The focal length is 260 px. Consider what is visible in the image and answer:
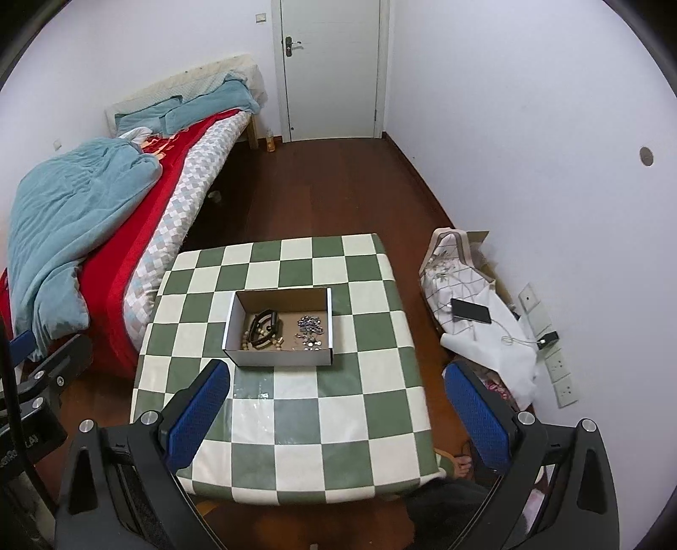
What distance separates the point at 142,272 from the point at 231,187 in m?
1.30

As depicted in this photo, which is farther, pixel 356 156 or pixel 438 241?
pixel 356 156

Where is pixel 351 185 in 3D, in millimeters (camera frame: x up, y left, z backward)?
(665, -96, -1613)

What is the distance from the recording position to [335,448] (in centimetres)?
35.5

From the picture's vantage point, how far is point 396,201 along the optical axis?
150.9 cm

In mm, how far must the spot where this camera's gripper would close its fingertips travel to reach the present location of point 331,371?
328

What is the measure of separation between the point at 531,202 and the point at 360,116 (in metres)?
1.89

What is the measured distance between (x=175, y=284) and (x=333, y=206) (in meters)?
1.09

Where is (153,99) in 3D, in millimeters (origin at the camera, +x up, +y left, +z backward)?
(1639, 1594, -1390)

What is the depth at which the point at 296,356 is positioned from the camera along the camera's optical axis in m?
0.41

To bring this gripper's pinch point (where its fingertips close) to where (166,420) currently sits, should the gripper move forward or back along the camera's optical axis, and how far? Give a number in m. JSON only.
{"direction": "back", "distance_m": 0.065}

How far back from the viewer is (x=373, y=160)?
6.119ft

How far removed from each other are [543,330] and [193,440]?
0.94m

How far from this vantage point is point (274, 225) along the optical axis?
1368 millimetres

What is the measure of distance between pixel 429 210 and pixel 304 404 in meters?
1.40

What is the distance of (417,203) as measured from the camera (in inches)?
59.48

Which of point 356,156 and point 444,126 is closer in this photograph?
point 444,126

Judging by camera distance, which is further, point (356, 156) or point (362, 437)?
point (356, 156)

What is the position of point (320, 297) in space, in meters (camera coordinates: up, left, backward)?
(-0.019, 0.030, -0.483)

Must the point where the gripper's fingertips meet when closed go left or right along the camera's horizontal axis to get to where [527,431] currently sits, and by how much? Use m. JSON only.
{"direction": "right", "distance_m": 0.059}

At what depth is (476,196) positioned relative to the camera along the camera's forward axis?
1.00 m

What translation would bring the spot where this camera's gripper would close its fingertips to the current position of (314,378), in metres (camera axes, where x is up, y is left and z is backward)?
(-0.120, 0.040, -0.301)

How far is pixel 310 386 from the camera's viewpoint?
1.383 ft

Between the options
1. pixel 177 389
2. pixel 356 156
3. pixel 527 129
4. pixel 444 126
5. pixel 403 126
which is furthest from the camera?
pixel 356 156

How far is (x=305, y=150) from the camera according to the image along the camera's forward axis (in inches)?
78.18

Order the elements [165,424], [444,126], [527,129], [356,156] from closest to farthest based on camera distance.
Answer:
[165,424] < [527,129] < [444,126] < [356,156]

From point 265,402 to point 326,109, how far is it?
2325mm
